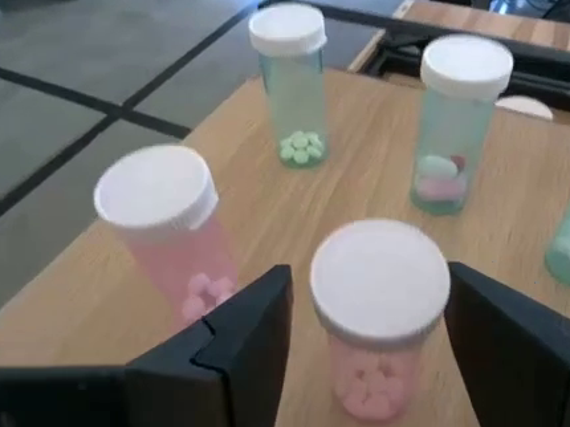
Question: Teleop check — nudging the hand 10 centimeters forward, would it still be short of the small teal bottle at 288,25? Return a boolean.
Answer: False

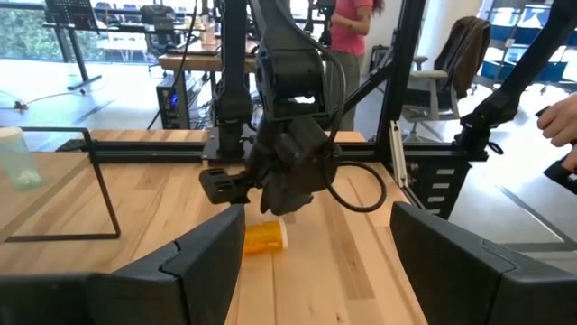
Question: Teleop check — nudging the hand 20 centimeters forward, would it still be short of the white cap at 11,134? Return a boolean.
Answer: False

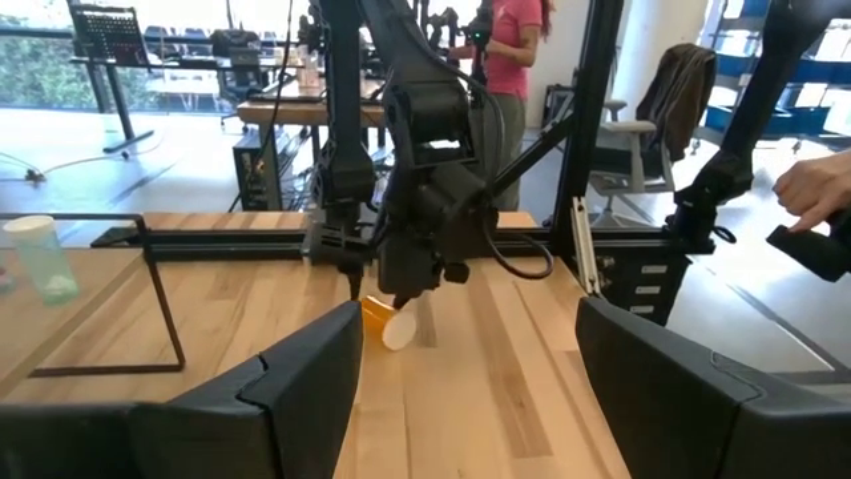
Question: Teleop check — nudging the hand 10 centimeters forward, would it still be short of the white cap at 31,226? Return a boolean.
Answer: True

